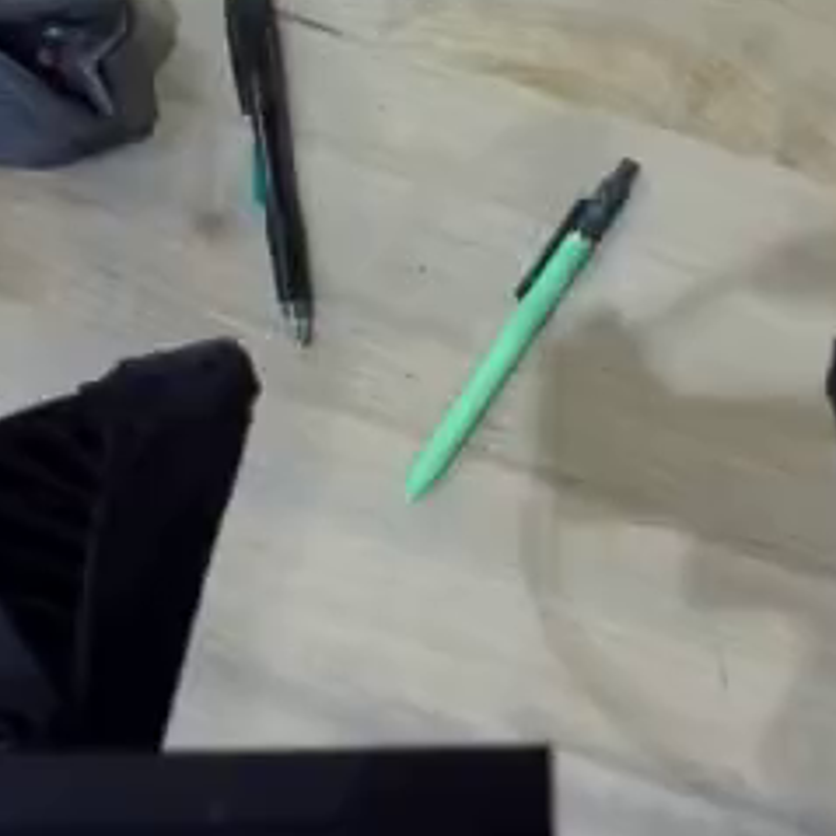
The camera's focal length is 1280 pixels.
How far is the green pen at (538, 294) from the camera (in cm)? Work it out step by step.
Real size ≈ 14.5 cm
Edge pixels: (405, 494), (626, 163)
Apparent size = √((626 − 405)² + (494 − 163)²) = 398 px
Depth = focal length × real size ÷ apparent size = 1280 × 14.5 ÷ 398 = 46.6 cm
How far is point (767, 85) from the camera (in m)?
0.459
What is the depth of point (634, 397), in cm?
46.2
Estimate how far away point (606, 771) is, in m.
0.460
